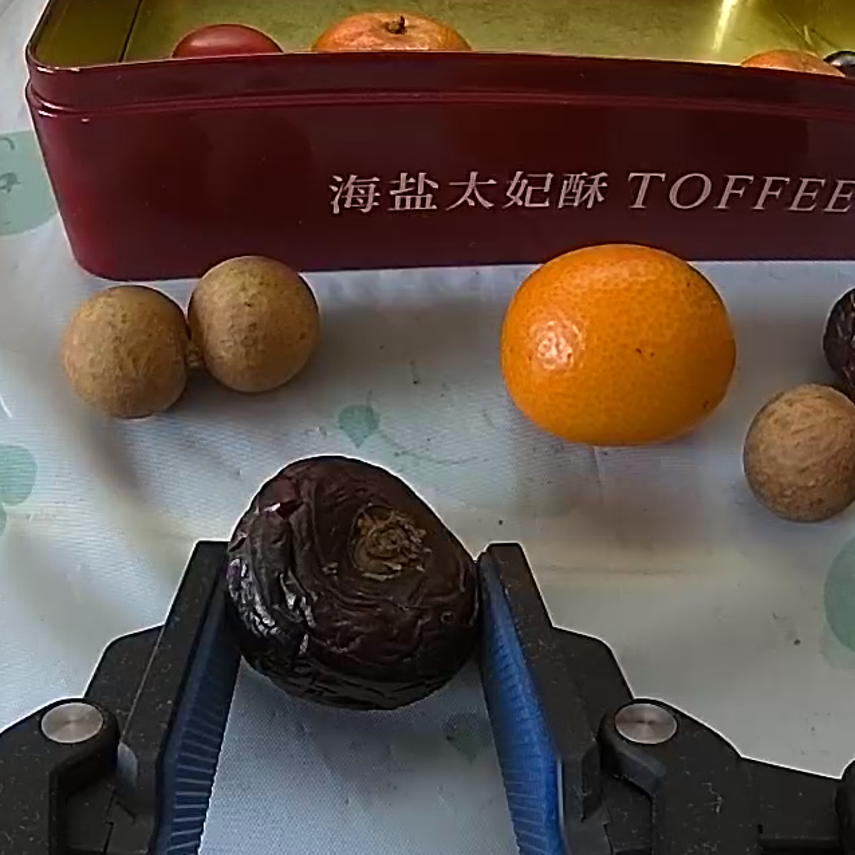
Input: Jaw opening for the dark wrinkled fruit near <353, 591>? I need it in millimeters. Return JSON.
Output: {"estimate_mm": 35}
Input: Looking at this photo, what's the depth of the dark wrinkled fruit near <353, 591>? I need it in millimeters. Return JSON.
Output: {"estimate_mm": 101}
